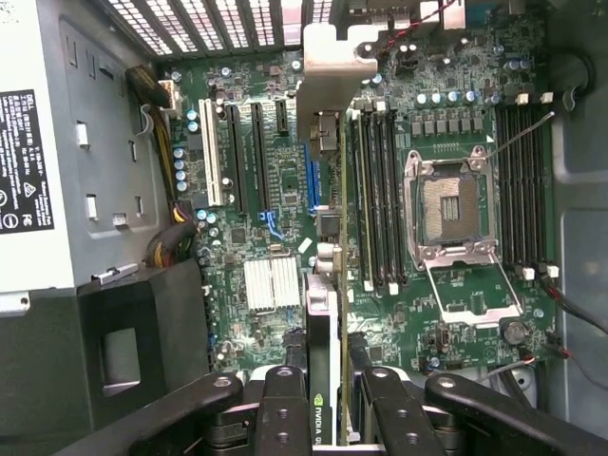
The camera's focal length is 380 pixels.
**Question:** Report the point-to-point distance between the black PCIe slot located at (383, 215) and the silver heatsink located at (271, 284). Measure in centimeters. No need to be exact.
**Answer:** 11

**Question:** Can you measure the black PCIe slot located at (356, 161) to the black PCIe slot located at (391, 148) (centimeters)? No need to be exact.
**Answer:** 3

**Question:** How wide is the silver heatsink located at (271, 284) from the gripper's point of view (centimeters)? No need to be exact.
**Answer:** 4

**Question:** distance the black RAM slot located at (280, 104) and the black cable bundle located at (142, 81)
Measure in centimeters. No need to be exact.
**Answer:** 11

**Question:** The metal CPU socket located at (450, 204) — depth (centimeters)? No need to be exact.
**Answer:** 32

